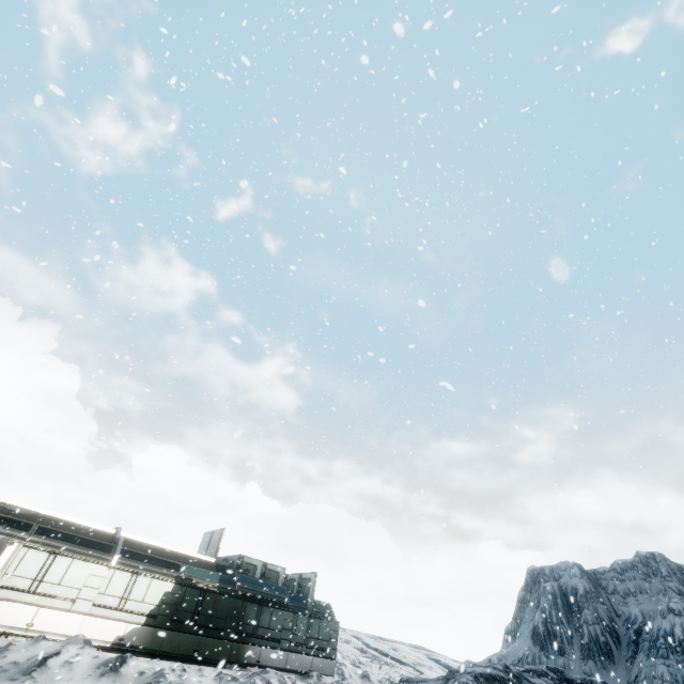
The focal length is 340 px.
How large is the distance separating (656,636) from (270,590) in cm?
2406

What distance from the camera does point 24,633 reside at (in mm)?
13414

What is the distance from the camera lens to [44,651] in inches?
462

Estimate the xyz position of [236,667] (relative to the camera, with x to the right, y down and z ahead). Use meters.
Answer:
(-5.60, 17.32, 18.20)

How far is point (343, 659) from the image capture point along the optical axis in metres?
28.8

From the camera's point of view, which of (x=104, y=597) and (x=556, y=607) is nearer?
(x=104, y=597)

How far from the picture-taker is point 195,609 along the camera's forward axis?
17328 millimetres

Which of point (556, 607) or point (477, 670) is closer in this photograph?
point (477, 670)

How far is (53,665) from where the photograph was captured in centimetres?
1098

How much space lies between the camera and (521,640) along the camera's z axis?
93.9ft

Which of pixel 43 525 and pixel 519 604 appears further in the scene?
pixel 519 604

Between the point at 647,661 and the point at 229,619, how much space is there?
83.4ft

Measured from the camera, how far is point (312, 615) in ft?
69.2

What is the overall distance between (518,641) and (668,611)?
12082 mm

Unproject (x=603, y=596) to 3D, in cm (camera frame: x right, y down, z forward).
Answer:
(2107, 2055, 2758)

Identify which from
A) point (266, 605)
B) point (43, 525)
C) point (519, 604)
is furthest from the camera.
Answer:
point (519, 604)

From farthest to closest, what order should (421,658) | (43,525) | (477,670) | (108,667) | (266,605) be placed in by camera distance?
(421,658) → (266,605) → (43,525) → (477,670) → (108,667)

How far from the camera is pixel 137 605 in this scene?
52.4 ft

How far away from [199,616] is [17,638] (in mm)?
7133

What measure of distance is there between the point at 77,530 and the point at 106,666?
811 centimetres

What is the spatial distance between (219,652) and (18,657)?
361 inches

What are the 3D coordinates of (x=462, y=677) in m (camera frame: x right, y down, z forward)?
(4.41, 12.30, 12.55)

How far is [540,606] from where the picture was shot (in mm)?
28828
